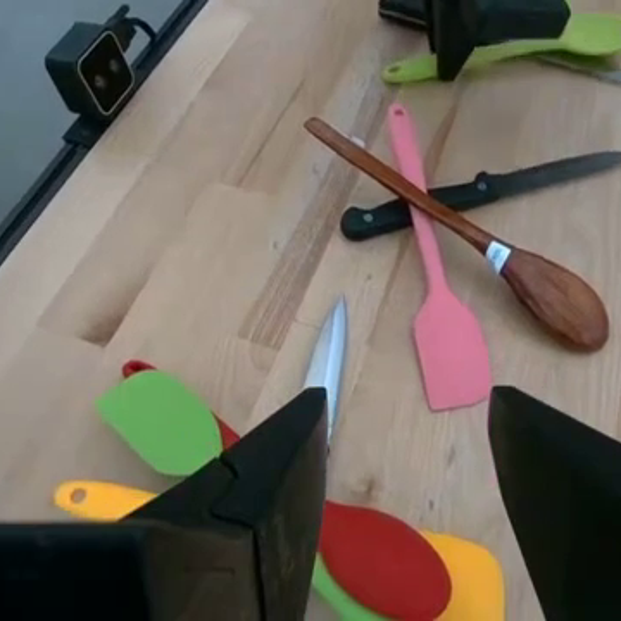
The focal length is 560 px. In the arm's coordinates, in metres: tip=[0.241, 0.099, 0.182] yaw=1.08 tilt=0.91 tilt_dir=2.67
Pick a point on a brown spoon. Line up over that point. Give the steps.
Brown spoon: pixel (463, 225)
Going straight down, the gripper lands at: (387, 543)
Offset right in the image ≈ 0.050 m
Offset up in the image ≈ 0.175 m
Image right, in the arm's axes = (cos(yaw), sin(yaw)) = (cos(1.08), sin(1.08)) = (0.471, 0.882)
Image up, in the arm's axes = (-sin(yaw), cos(yaw)) = (-0.882, 0.471)
Move = offset right * image right + offset up * image up = 0.050 * (0.471, 0.882) + 0.175 * (-0.882, 0.471) = (-0.131, 0.127) m
New position = tip + move = (0.241, 0.099) + (-0.131, 0.127) = (0.110, 0.226) m
Distance to move = sqrt((-0.131)^2 + 0.127^2) = 0.182 m
Lined up before the move (within 0.02 m)? 0.182 >= 0.02, so no
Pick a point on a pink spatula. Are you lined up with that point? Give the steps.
Pink spatula: pixel (437, 295)
Going straight down, the gripper lands at: (387, 543)
Offset right in the image ≈ 0.034 m
Offset up in the image ≈ 0.138 m
Image right, in the arm's axes = (cos(yaw), sin(yaw)) = (cos(1.08), sin(1.08)) = (0.471, 0.882)
Image up, in the arm's axes = (-sin(yaw), cos(yaw)) = (-0.882, 0.471)
Move = offset right * image right + offset up * image up = 0.034 * (0.471, 0.882) + 0.138 * (-0.882, 0.471) = (-0.106, 0.095) m
New position = tip + move = (0.241, 0.099) + (-0.106, 0.095) = (0.135, 0.194) m
Distance to move = sqrt((-0.106)^2 + 0.095^2) = 0.142 m
Lined up (within 0.02 m)? 0.142 >= 0.02, so no
